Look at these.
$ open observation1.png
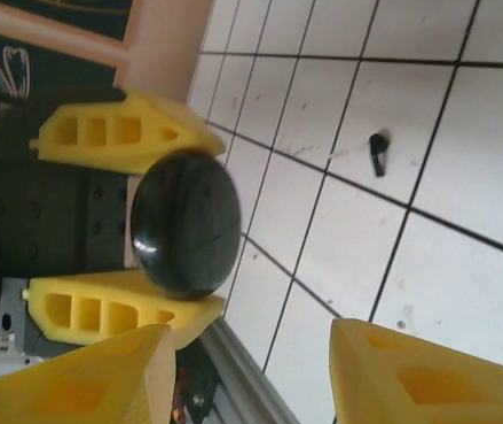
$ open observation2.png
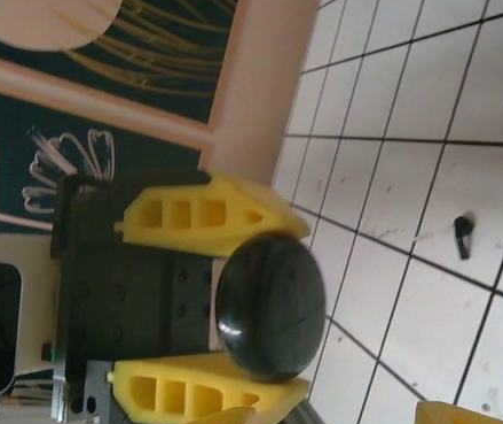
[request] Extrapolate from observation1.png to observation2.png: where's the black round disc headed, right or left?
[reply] Right.
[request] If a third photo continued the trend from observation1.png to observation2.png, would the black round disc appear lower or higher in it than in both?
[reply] Lower.
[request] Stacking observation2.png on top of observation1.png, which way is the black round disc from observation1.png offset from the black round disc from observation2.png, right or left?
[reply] Left.
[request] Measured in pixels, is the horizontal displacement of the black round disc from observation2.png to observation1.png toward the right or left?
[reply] Left.
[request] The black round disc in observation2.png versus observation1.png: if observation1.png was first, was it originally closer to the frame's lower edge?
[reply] No.
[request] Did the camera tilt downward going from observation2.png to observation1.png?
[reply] Yes.
